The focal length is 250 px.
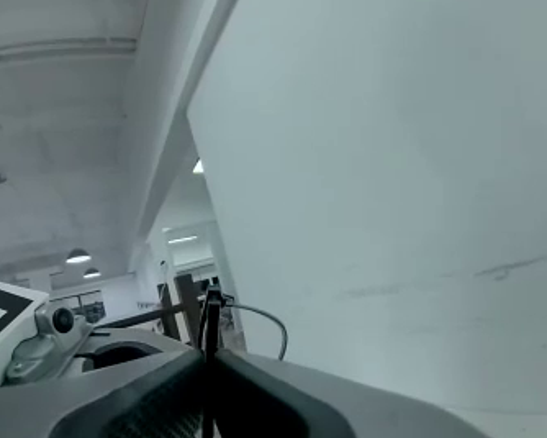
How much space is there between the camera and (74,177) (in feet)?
10.655

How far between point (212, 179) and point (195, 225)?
12.470 ft

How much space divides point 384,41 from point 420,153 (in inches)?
9.45

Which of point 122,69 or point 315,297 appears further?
point 122,69

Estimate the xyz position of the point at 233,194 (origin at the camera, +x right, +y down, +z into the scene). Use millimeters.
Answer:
(-164, -104, 1024)

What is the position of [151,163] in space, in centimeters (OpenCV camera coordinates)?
(-100.6, -48.4, 188.3)

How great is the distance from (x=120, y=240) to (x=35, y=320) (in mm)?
5317

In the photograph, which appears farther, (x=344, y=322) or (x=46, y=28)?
(x=46, y=28)

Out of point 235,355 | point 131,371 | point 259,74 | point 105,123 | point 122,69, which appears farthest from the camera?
point 105,123

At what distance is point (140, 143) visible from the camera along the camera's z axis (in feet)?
7.204

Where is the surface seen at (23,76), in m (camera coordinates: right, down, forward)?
(-2.315, -1.472, 1.443)

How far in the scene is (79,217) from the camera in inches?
160.52

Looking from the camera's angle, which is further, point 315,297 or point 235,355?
point 315,297

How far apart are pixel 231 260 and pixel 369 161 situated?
2.536 feet

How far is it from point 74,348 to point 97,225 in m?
5.541

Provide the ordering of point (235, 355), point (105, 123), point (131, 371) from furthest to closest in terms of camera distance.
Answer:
point (105, 123), point (235, 355), point (131, 371)

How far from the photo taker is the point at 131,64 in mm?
2026

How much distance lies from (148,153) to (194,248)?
3.091m

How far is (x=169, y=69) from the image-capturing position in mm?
1386

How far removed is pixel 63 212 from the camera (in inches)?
146.58

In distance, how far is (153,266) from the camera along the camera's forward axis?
4068mm

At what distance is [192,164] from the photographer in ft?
11.948

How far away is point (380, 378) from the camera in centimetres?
57.8
